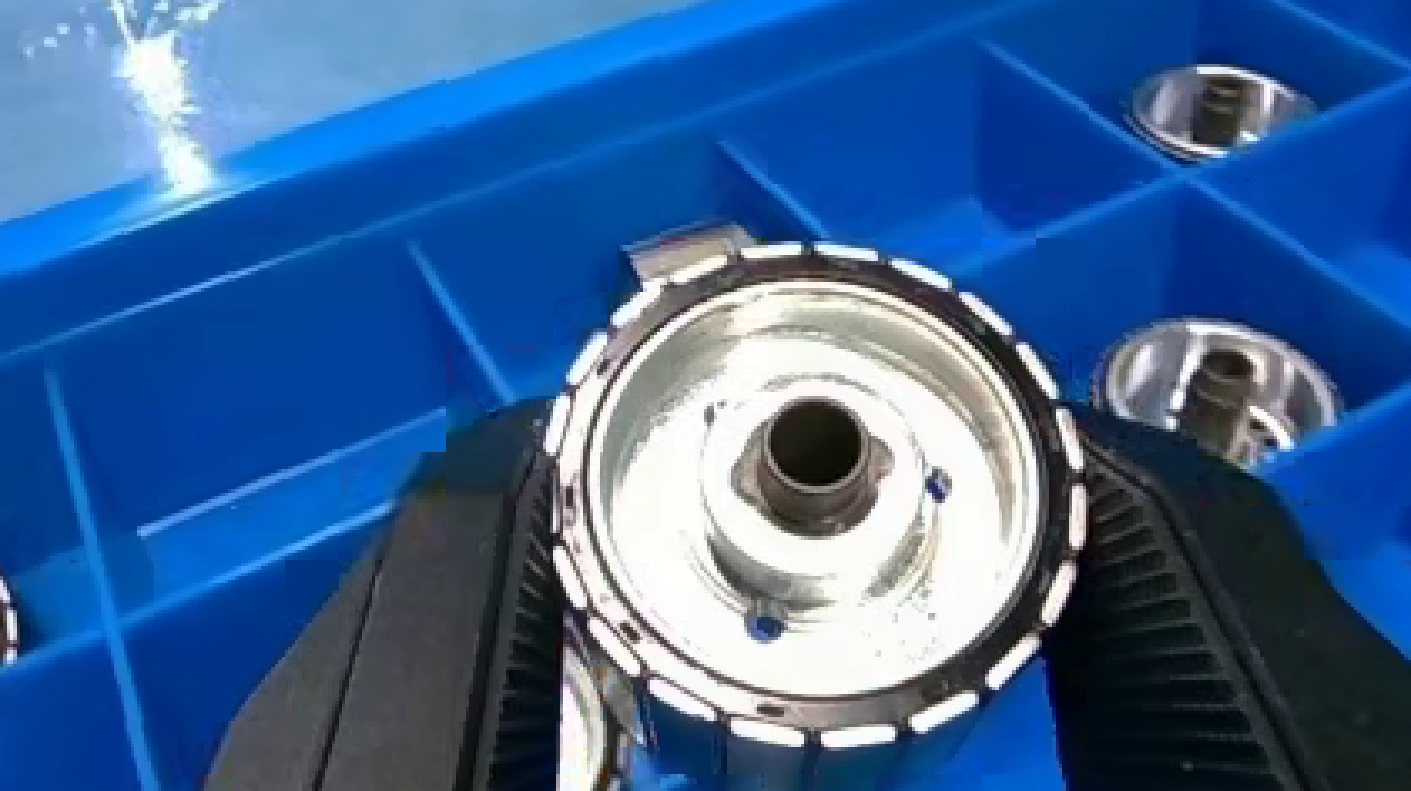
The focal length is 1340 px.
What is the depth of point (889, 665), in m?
0.08
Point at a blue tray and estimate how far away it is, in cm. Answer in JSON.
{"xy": [165, 393], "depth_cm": 18.5}
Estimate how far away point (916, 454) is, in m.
0.08
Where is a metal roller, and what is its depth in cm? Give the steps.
Pixel: (819, 467)
Edges: (558, 547), (1085, 491)
Span in the image = √((1085 − 558)² + (547 − 491)²) = 530 px
Actual span ≈ 3.3 cm
Distance from the camera = focal length × actual span / span in the image = 1340 × 3.3 / 530 = 8.3 cm
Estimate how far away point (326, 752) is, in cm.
6.4
